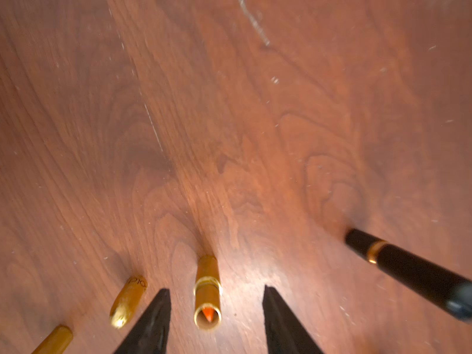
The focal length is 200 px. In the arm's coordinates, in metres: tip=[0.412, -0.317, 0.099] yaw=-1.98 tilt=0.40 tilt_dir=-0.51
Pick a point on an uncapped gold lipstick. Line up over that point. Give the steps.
Uncapped gold lipstick: at (207, 294)
Where the gripper would land: (215, 236)
Gap right in the picture ≈ -0.006 m
Gap up in the picture ≈ -0.020 m
Picture right, in the arm's axes = (cos(yaw), sin(yaw)) = (cos(-1.98), sin(-1.98)) = (-0.398, -0.917)
Picture up, in the arm's axes = (-sin(yaw), cos(yaw)) = (0.917, -0.398)
Move = gap right × picture right + gap up × picture up = -0.006 × (-0.398, -0.917) + (-0.020) × (0.917, -0.398) = (-0.016, 0.013) m
New position = tip + move = (0.412, -0.317) + (-0.016, 0.013) = (0.396, -0.304) m
Length of the move = √((-0.016)² + 0.013²) = 0.021 m
Lined up before moving (within 0.02 m)? 0.021 ≥ 0.02, so no
